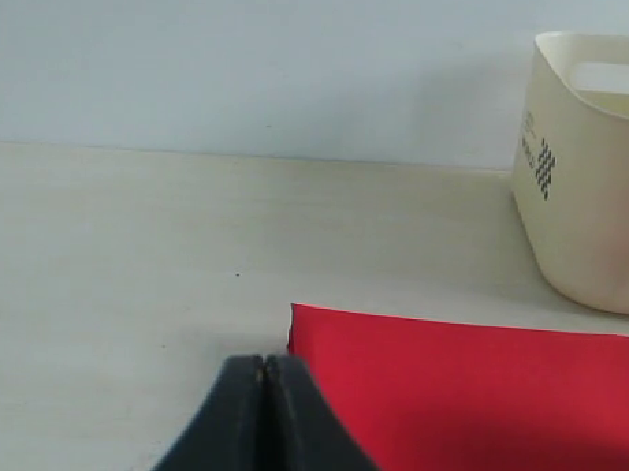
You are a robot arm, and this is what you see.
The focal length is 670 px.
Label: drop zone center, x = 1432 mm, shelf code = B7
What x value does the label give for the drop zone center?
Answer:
The label gives an x value of 1432 mm.
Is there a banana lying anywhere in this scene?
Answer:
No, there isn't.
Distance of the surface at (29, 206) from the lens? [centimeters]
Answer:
56.5 centimetres
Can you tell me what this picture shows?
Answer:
A dark gripper points over a pale surface with a flat red item in front of it and a cream-colored bin on the right, against a plain light wall.
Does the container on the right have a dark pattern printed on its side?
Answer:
Yes, there is a dark checkered pattern printed on its side.
